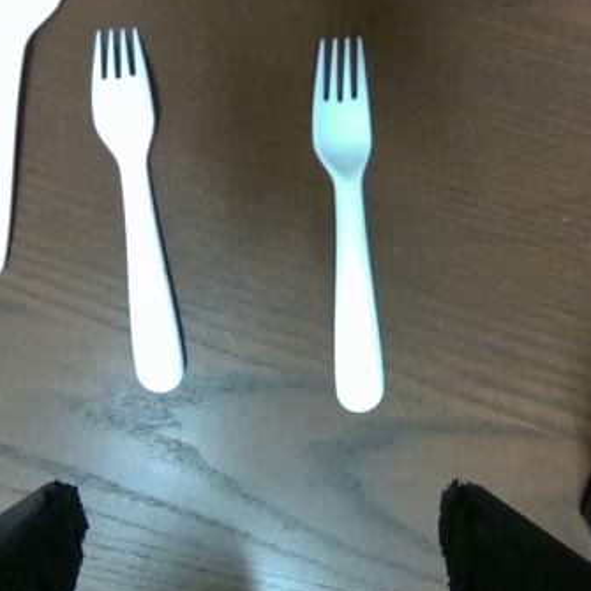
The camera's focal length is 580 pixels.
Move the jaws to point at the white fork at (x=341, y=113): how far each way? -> 4 cm right and 4 cm up
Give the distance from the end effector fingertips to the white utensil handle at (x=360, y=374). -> 18 cm
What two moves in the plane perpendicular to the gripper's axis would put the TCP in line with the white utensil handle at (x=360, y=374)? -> 5 cm right and 7 cm down
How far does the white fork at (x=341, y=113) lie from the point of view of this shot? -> 25 cm
